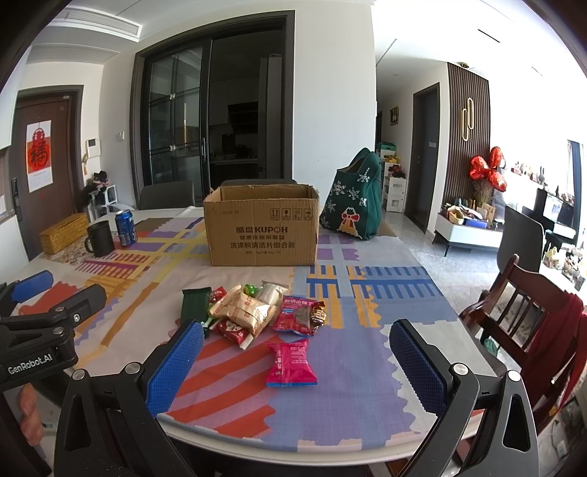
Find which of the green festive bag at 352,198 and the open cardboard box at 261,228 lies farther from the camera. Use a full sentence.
Of the pair the green festive bag at 352,198 and the open cardboard box at 261,228, the one farther out is the green festive bag.
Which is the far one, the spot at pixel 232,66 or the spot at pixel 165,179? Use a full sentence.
Between the spot at pixel 232,66 and the spot at pixel 165,179, the greater distance from the camera belongs to the spot at pixel 232,66.
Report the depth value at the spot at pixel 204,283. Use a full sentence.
From the look of it, the spot at pixel 204,283 is 0.42 m from the camera.
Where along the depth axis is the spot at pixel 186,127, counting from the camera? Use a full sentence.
The spot at pixel 186,127 is at a depth of 1.57 m.
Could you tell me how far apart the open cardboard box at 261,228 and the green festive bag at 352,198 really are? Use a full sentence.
The direct distance between the open cardboard box at 261,228 and the green festive bag at 352,198 works out to 0.28 m.
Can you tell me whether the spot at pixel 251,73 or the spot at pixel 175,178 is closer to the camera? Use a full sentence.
Comparing the spot at pixel 251,73 with the spot at pixel 175,178, the nearer to the camera is the spot at pixel 175,178.
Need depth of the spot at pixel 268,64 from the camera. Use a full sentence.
From where the picture was taken, the spot at pixel 268,64 is about 1.35 m away.
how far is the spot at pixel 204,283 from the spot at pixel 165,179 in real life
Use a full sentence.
Measured point to point, the spot at pixel 165,179 and the spot at pixel 204,283 are 1.90 m apart.
